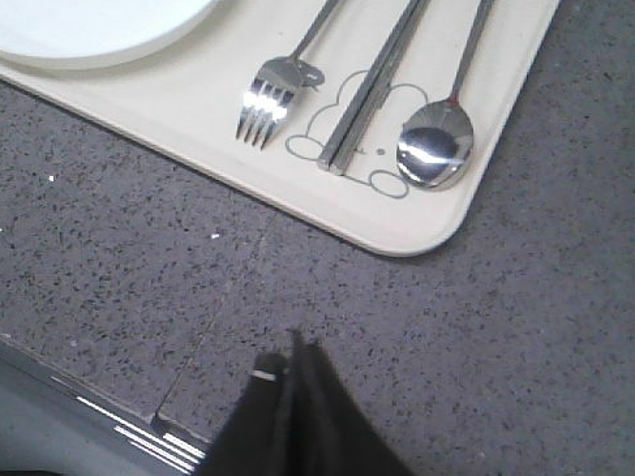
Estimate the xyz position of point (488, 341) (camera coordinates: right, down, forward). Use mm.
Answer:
(76, 46, 293)

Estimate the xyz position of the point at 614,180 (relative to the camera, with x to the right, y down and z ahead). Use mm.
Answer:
(150, -29, 336)

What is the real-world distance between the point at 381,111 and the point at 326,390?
26.6cm

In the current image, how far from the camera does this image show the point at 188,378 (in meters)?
0.27

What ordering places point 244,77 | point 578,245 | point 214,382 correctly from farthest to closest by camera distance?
point 244,77 → point 578,245 → point 214,382

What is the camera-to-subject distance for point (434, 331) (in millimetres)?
293

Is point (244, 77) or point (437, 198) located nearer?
point (437, 198)

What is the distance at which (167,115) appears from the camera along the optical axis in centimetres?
33.1

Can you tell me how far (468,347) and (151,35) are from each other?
0.722ft

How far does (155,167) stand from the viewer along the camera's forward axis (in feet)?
1.05

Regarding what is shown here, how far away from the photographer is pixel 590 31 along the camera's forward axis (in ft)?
1.25

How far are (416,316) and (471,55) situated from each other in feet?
0.52

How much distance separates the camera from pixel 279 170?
1.058 feet

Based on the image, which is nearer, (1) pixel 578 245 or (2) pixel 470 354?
(2) pixel 470 354

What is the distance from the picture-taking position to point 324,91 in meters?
0.35

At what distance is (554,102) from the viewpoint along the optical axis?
357 mm

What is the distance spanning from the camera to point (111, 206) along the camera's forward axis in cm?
30.8

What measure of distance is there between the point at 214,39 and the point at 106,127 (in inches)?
3.20

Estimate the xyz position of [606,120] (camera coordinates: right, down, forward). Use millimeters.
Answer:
(154, -63, 353)

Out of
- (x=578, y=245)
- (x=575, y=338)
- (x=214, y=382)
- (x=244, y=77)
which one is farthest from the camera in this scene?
(x=244, y=77)

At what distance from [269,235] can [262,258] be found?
0.042ft

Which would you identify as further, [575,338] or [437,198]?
[437,198]

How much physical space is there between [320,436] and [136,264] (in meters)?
0.23
